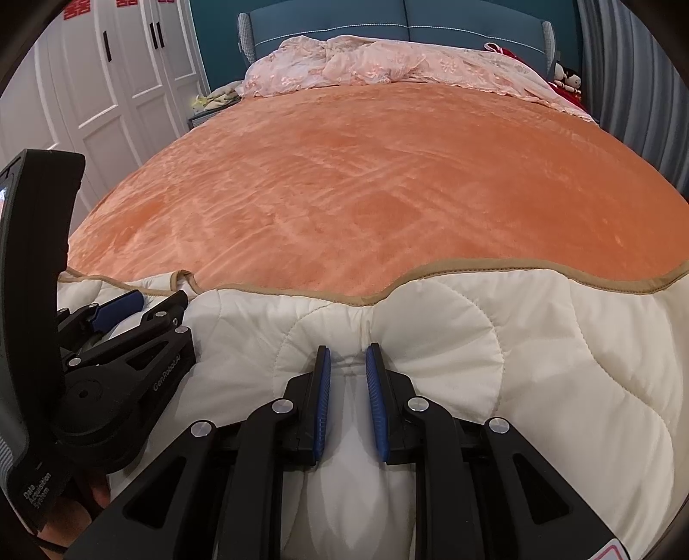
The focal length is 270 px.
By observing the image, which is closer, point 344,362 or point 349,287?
point 344,362

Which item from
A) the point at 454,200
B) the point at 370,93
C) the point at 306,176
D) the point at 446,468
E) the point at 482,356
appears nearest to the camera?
the point at 446,468

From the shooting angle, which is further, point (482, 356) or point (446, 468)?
point (482, 356)

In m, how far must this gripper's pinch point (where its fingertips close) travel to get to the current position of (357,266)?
0.065

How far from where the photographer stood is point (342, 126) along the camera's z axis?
0.387 metres

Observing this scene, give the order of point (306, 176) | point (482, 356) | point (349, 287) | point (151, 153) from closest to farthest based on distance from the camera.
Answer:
point (482, 356)
point (349, 287)
point (306, 176)
point (151, 153)

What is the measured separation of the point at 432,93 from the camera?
1.996 feet

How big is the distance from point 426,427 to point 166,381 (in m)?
0.098

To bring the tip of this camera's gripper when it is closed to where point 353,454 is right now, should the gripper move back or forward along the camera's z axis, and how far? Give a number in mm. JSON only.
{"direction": "back", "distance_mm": 45}

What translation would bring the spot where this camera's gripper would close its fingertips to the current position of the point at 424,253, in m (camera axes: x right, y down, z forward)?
(0.050, -0.060, 0.040)

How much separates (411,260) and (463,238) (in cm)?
4.4

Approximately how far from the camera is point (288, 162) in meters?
0.302

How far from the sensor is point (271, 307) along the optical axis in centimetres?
13.1

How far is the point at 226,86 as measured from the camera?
1.183 metres

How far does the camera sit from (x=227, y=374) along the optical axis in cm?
10.9

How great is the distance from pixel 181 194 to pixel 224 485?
0.360m

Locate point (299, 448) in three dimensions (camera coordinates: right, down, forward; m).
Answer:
(-0.013, 0.043, 0.063)

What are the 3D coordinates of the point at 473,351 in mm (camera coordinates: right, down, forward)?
(53, 26, 101)

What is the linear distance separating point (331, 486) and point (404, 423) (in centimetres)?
3.6

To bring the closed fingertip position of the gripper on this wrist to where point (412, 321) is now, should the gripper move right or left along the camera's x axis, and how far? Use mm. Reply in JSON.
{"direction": "right", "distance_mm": 28}

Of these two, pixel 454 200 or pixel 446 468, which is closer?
pixel 446 468

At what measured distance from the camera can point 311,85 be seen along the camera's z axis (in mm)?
881

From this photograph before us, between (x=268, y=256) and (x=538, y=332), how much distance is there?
17.3cm

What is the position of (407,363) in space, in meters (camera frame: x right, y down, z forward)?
(0.027, 0.032, 0.111)

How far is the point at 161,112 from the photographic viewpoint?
3.369 ft

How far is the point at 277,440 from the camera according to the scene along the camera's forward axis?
0.064 meters

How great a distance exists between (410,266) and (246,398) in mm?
120
